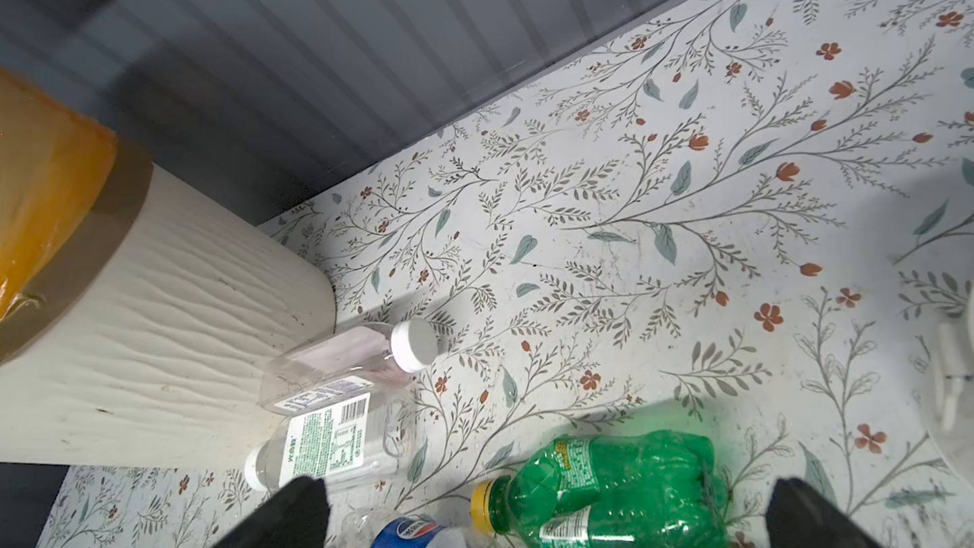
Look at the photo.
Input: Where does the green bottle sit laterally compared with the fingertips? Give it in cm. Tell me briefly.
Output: Close to 3.1 centimeters right.
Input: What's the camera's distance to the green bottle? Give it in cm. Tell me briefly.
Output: About 24.9 centimeters.
